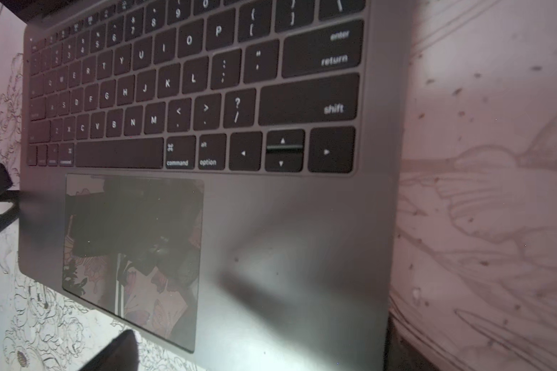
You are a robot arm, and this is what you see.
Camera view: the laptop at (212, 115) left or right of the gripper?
Left
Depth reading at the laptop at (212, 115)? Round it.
Around 12 centimeters
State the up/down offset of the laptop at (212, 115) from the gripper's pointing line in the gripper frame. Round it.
Up: 7 centimeters
